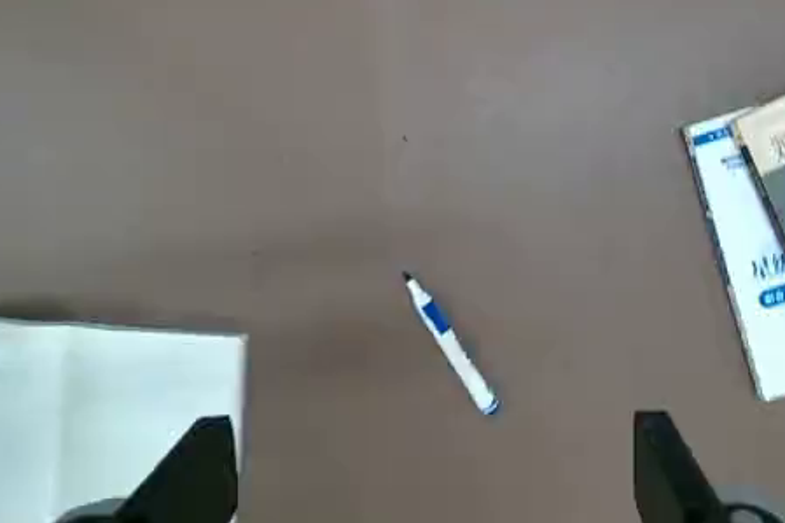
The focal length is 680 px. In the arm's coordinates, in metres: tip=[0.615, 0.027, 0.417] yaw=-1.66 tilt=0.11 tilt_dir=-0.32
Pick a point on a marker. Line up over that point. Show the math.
Marker: at (430, 315)
Spot straight below the gripper: (457, 240)
Offset right in the image ~ -0.023 m
Offset up in the image ~ -0.060 m
Image right, in the arm's axes = (cos(yaw), sin(yaw)) = (cos(-1.66), sin(-1.66)) = (-0.089, -0.996)
Image up, in the arm's axes = (-sin(yaw), cos(yaw)) = (0.996, -0.089)
Move = offset right * image right + offset up * image up = -0.023 * (-0.089, -0.996) + (-0.060) * (0.996, -0.089) = (-0.058, 0.028) m
Goal = tip + move = (0.615, 0.027) + (-0.058, 0.028) = (0.557, 0.055) m
Length of the move = sqrt((-0.058)**2 + 0.028**2) = 0.064 m
Lined up to begin with (within 0.02 m)? 0.064 >= 0.02, so no
